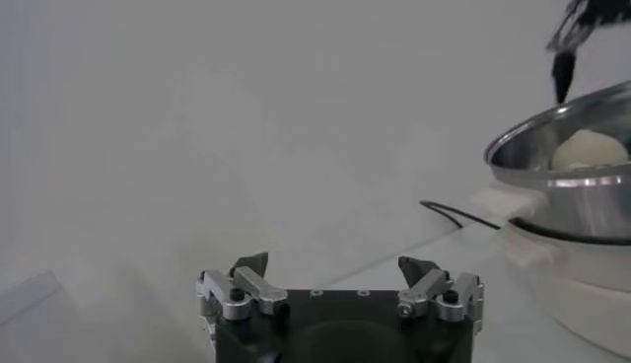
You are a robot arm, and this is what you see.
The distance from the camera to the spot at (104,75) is 55.1 centimetres.
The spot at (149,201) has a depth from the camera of 59.9 centimetres.
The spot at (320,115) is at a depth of 60.9 centimetres.
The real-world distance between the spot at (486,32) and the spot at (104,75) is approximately 69.8 centimetres.
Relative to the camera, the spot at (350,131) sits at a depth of 62.1 centimetres.
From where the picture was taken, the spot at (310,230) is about 65.0 centimetres away.
